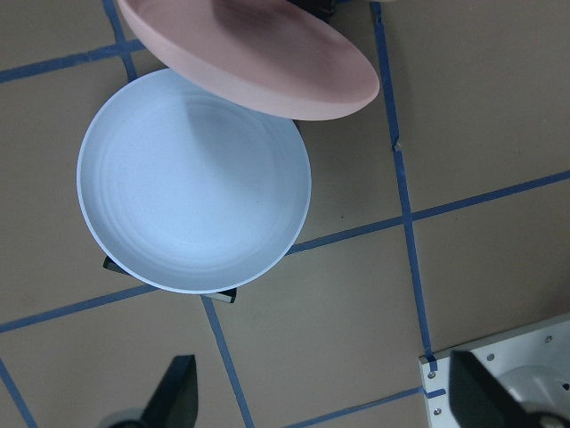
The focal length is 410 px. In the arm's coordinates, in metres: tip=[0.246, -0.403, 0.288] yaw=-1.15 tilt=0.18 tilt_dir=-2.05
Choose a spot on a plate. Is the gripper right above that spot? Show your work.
Plate: at (194, 180)
Going straight down, the gripper lands at: (272, 210)
Gap right in the image ≈ -0.074 m
Gap up in the image ≈ 0.029 m
Image right, in the arm's axes = (cos(yaw), sin(yaw)) = (cos(-1.15), sin(-1.15)) = (0.408, -0.913)
Image up, in the arm's axes = (-sin(yaw), cos(yaw)) = (0.913, 0.408)
Move = gap right * image right + gap up * image up = -0.074 * (0.408, -0.913) + 0.029 * (0.913, 0.408) = (-0.004, 0.079) m
New position = tip + move = (0.246, -0.403) + (-0.004, 0.079) = (0.242, -0.324) m
Length of the move = sqrt((-0.004)^2 + 0.079^2) = 0.079 m
Lined up (within 0.02 m)? 0.079 >= 0.02, so no
